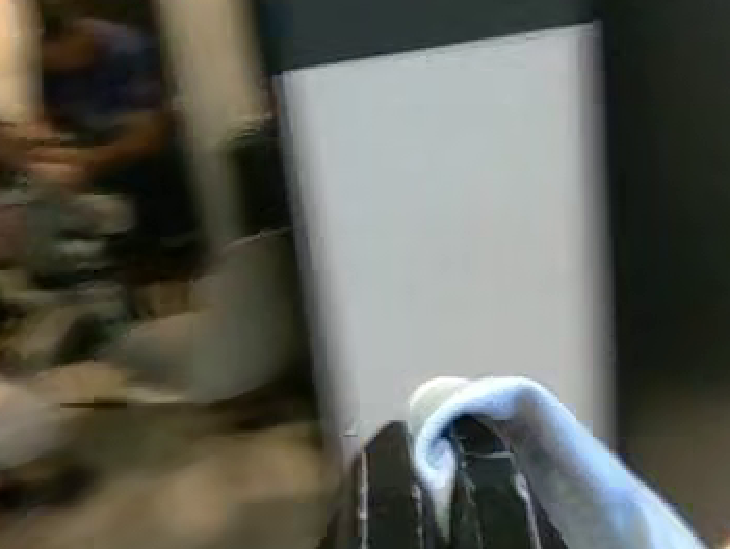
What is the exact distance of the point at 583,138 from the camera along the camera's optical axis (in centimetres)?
98.2

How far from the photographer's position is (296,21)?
927 mm

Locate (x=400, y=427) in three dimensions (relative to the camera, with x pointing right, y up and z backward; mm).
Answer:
(4, -19, -101)

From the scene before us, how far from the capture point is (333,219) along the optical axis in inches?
38.26

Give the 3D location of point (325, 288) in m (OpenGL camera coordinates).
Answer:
(-0.047, -0.018, -0.988)

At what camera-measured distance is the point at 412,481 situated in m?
0.087

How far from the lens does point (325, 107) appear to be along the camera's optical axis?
0.944m

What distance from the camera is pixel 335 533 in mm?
84

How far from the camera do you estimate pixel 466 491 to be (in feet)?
0.279

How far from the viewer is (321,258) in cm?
98.0

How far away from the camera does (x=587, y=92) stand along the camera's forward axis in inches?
38.35
